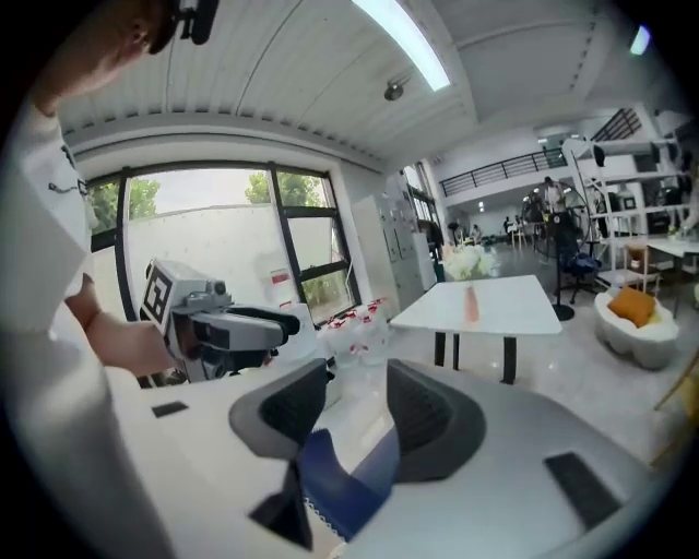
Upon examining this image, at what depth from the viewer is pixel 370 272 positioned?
231.3 centimetres

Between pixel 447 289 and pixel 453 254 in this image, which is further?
pixel 447 289

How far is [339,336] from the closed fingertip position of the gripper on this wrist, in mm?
1639

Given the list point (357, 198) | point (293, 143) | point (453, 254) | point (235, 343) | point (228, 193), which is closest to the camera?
point (235, 343)

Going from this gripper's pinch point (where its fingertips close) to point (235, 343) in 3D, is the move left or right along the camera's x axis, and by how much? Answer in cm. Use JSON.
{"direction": "left", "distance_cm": 11.3}

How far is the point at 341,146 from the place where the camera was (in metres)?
2.118

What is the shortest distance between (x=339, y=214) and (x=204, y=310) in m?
2.500

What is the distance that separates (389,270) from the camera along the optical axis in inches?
82.27

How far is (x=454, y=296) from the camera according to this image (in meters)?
0.893

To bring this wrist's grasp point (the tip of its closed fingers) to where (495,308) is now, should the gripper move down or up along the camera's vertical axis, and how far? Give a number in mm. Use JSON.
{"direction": "down", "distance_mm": 84}

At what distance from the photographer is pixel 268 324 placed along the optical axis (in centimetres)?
14.9

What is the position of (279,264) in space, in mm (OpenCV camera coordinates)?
(-627, -102, 1254)

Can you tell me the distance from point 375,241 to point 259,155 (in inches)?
71.29

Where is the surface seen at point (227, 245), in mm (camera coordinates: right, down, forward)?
(-1315, -330, 1412)

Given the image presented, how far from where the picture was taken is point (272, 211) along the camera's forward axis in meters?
1.774

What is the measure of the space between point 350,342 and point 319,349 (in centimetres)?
37.4

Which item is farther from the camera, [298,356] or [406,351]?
[406,351]

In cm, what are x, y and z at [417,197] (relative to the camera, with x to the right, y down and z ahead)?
(194.0, -255.5, 475.0)

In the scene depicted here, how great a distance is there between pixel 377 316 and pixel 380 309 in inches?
7.63

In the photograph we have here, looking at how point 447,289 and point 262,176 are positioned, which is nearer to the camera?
point 447,289

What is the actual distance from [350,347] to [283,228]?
5.050ft

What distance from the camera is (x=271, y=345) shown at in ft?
0.479

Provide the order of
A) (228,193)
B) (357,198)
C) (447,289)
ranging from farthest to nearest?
(357,198), (228,193), (447,289)

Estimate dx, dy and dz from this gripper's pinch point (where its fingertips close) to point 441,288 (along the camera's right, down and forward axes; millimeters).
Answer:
(615, 28, 991)

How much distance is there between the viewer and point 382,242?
80.73 inches

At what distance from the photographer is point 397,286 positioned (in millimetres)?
2107

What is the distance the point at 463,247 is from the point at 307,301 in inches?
76.25
